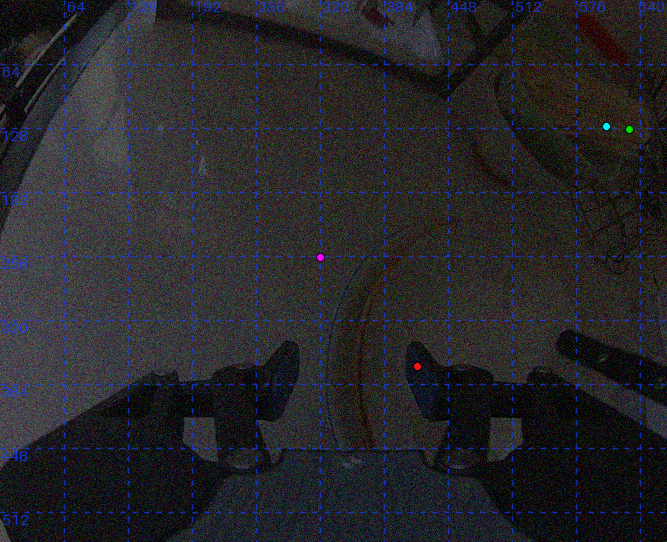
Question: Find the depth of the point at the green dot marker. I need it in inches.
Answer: 8.5 inches

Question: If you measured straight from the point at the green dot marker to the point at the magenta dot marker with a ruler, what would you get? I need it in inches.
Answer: 11.0 inches

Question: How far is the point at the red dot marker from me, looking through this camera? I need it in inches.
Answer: 4.6 inches

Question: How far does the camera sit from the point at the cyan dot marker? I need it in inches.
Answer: 8.8 inches

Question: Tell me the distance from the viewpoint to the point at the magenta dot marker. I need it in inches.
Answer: 8.8 inches

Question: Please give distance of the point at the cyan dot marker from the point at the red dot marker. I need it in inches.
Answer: 10.6 inches

